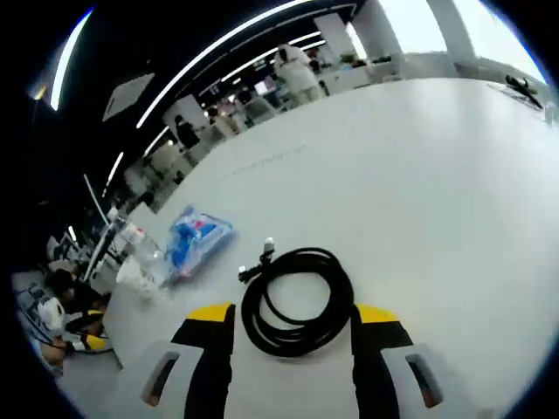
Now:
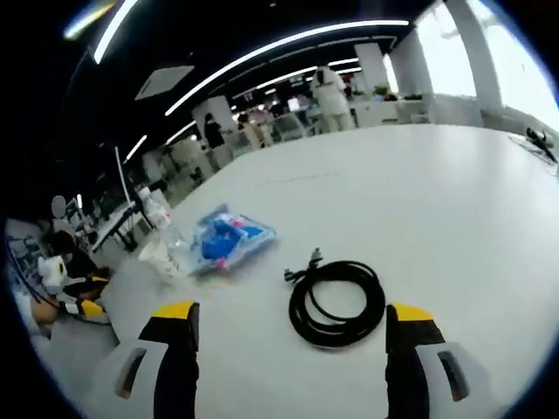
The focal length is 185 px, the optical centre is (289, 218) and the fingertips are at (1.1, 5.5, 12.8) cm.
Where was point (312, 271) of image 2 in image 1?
[266, 267]
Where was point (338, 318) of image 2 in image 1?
[297, 321]
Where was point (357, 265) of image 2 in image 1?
[312, 252]
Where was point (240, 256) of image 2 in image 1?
[197, 259]
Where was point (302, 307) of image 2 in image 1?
[258, 313]
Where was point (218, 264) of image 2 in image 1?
[180, 271]
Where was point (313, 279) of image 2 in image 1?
[268, 277]
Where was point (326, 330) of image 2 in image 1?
[284, 337]
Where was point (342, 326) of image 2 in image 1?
[302, 330]
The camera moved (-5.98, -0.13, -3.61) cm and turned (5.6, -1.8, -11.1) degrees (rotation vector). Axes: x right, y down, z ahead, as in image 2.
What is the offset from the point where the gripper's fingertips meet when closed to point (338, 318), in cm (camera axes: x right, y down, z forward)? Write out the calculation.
In image 1: (297, 321)
Lens distortion: too large to triangulate
Estimated depth ~ 16.7 cm
Right of the camera ~ 5.0 cm
Down from the camera ~ 10.3 cm
Offset = (right, down, depth) - fingertips = (5.0, 10.3, 16.7) - (1.1, 5.5, 12.8) = (3.9, 4.8, 3.9) cm
If I closed now, would that point be between the fingertips? no
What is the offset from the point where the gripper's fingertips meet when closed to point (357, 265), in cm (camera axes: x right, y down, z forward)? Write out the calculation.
In image 1: (312, 252)
Lens distortion: too large to triangulate
Estimated depth ~ 21.9 cm
Right of the camera ~ 8.6 cm
Down from the camera ~ 6.0 cm
Offset = (right, down, depth) - fingertips = (8.6, 6.0, 21.9) - (1.1, 5.5, 12.8) = (7.5, 0.5, 9.1) cm
If I closed now, would that point be between the fingertips? no
